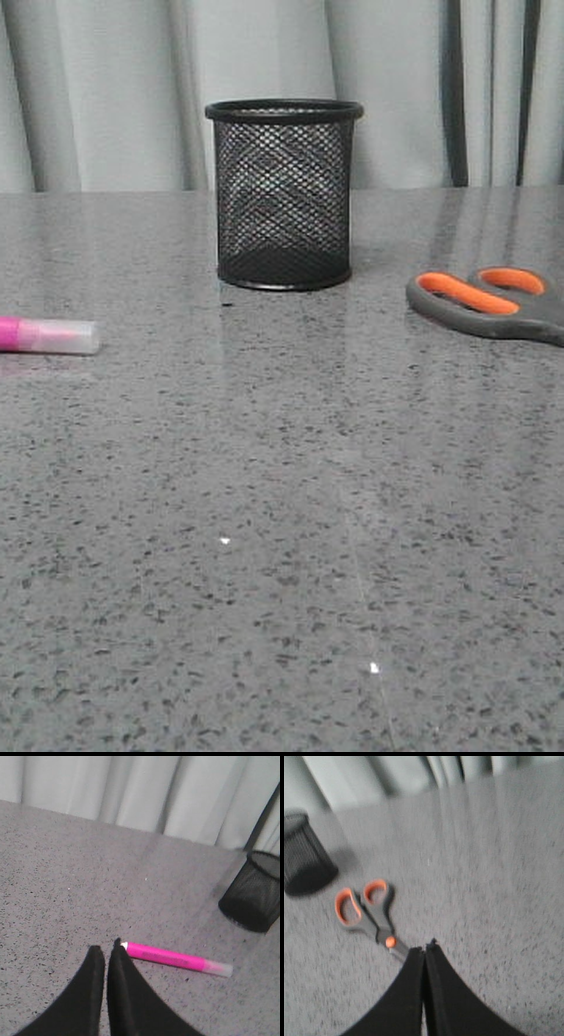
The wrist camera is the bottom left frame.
Operator: Relative to the fingertips, is the bin at (260, 891) or the pen at (175, 960) nearer?
Robot: The pen
